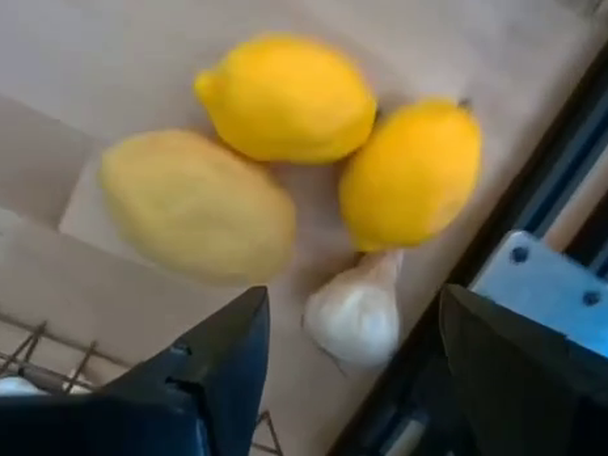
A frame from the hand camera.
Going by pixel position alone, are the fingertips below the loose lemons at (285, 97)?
yes
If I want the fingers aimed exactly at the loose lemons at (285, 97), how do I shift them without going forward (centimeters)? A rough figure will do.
2 cm left, 5 cm up
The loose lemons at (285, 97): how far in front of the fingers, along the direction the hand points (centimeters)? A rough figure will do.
6 cm
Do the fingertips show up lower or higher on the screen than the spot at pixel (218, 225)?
lower
